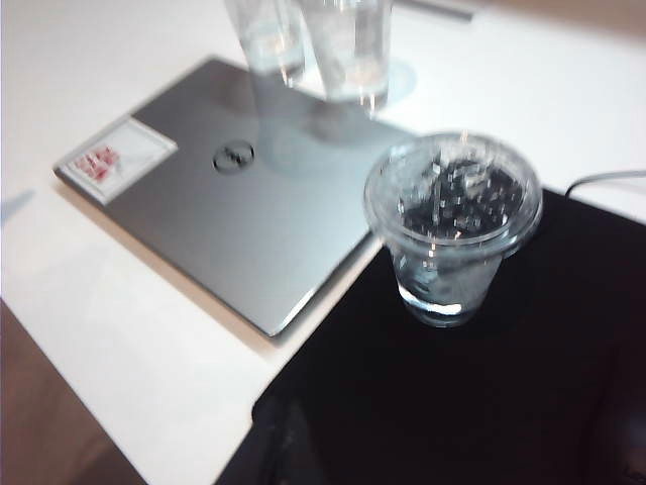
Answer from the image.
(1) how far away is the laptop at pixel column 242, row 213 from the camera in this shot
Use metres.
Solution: about 0.397 m
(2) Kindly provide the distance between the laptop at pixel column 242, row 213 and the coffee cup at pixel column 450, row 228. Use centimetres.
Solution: about 20.8 cm
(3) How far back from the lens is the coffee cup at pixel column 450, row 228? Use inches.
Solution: about 9.6 in
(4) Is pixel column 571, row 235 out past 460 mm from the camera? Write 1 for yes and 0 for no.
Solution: 0
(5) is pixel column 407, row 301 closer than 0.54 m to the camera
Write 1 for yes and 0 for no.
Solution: 1
